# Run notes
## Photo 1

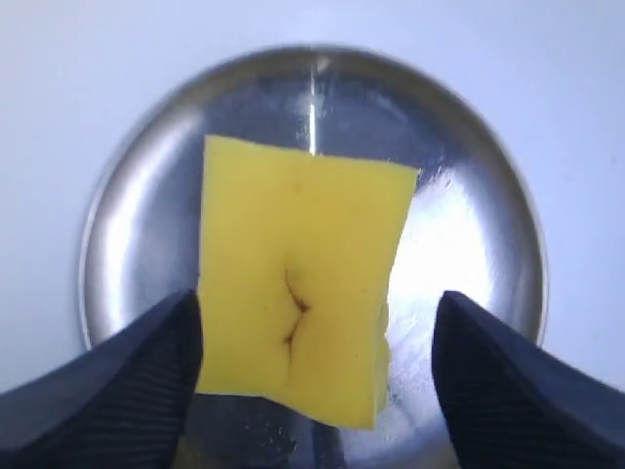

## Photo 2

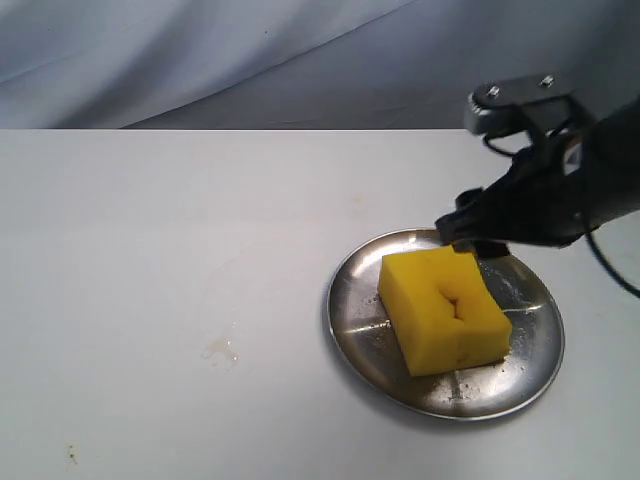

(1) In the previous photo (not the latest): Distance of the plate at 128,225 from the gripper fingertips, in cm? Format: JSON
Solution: {"result_cm": 20.6}
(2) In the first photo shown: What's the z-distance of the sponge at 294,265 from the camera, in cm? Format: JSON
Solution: {"result_cm": 23.8}
